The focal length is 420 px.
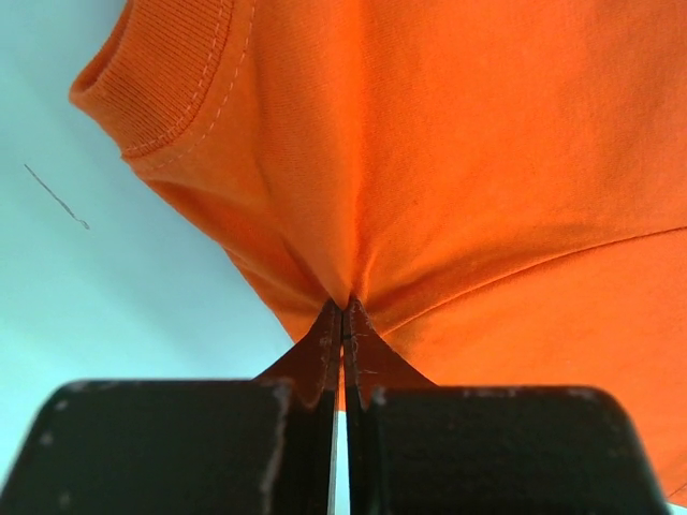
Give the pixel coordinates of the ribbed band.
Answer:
(161, 86)

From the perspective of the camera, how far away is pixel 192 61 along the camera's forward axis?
0.104 metres

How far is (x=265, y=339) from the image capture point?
0.167m

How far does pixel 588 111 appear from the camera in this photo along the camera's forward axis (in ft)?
0.355

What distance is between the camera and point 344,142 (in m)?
0.111

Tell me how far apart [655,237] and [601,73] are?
2.17 inches

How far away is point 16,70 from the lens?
0.113 m

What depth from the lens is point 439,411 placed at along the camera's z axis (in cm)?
3.3

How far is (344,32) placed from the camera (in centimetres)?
9.7

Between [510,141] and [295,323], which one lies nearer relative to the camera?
[510,141]

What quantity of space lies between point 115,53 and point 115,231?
0.061 meters

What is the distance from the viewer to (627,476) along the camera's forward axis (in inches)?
1.19

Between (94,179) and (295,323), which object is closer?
(94,179)

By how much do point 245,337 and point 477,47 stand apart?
128mm

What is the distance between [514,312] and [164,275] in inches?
4.93

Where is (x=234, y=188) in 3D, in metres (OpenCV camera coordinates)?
(-0.033, -0.021, 0.122)

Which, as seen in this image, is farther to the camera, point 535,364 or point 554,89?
point 535,364

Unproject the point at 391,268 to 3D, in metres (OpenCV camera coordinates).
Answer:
(0.014, 0.002, 0.134)
